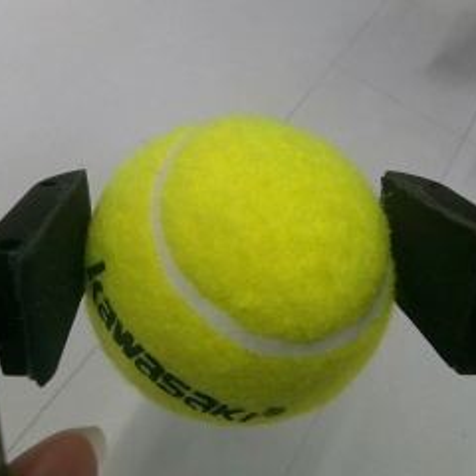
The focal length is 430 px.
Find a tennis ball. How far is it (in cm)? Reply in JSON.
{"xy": [238, 266], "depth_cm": 7.6}
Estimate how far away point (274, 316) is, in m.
0.076
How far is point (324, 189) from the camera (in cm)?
8.6
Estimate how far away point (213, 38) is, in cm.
27.7
